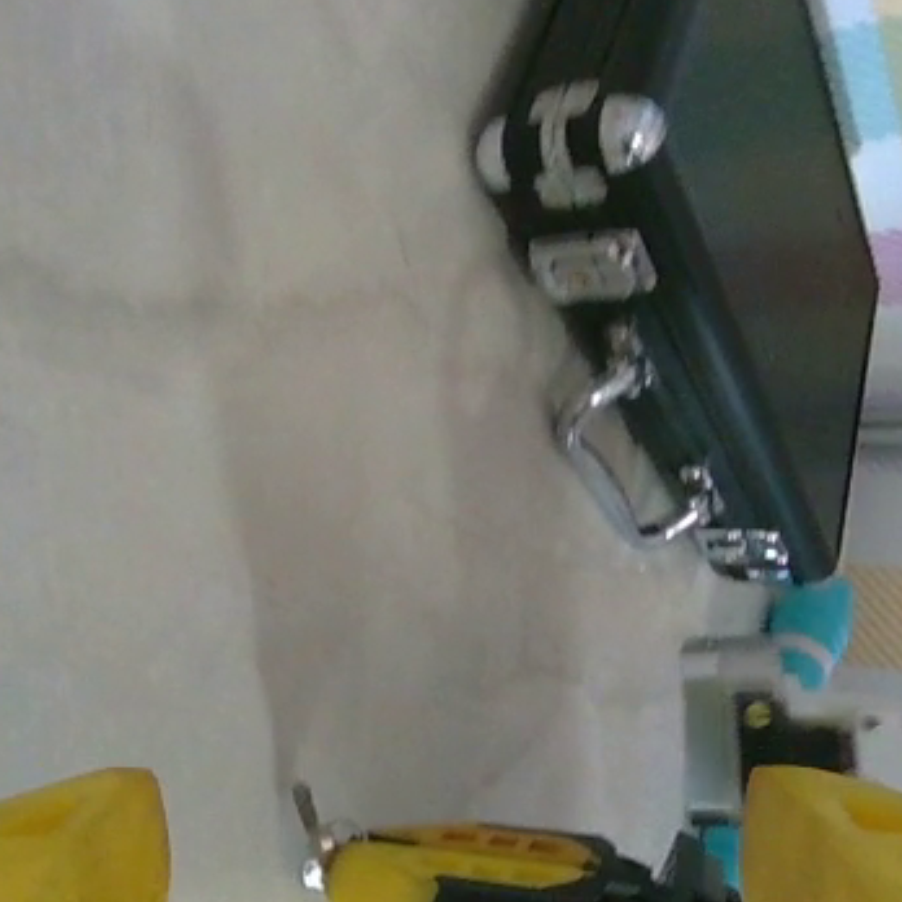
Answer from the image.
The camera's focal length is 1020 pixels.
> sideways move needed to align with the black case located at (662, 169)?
Right: 0.068 m
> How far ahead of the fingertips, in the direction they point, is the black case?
0.254 m
